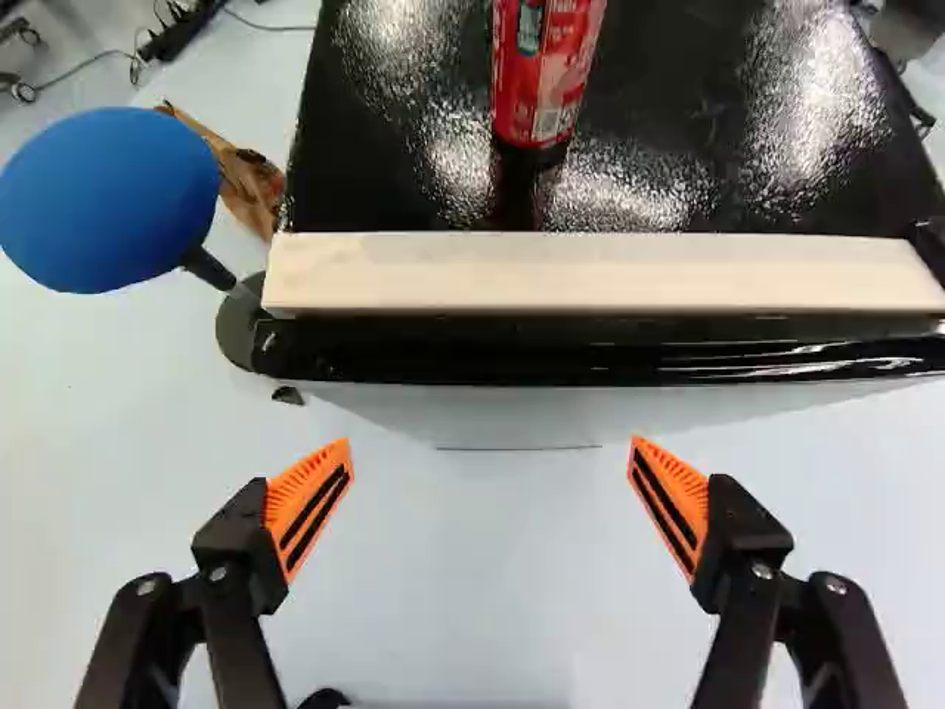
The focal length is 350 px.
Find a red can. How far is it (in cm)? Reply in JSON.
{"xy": [548, 74], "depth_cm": 19.1}
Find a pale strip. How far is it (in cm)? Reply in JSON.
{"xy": [604, 273], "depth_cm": 21.1}
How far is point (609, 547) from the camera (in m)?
0.910
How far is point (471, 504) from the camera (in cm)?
93.2
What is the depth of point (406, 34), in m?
0.261
